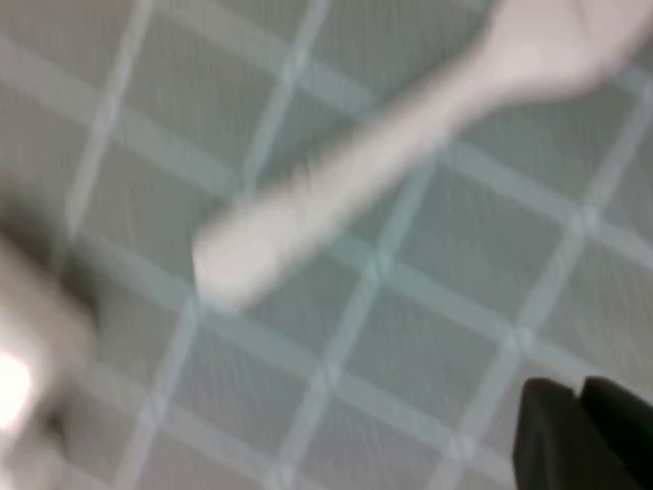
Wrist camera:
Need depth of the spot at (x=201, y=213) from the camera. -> 20.8 cm
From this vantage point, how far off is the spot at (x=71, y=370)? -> 21.4 cm
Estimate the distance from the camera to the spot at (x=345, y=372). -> 21.3 cm
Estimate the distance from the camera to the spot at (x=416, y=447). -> 21.5 cm
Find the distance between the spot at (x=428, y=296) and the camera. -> 20.5 cm
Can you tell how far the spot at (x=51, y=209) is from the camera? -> 21.4 cm
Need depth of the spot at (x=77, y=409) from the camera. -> 22.5 cm
